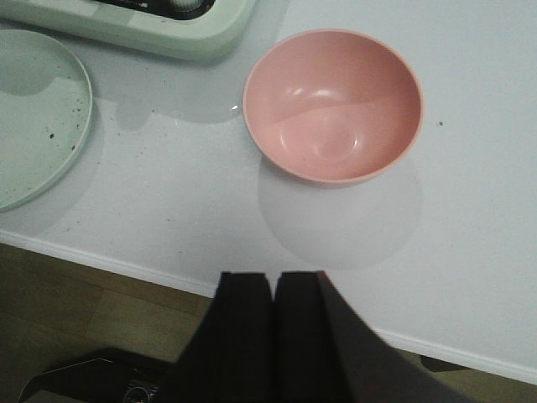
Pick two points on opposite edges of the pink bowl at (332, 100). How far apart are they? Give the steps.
Real size ≈ 13.3 cm
Opposite edges: (243, 106), (421, 106)
Size in the image = 421 − 243 = 178 px
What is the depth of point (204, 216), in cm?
34.2
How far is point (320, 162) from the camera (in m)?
0.35
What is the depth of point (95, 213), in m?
0.34
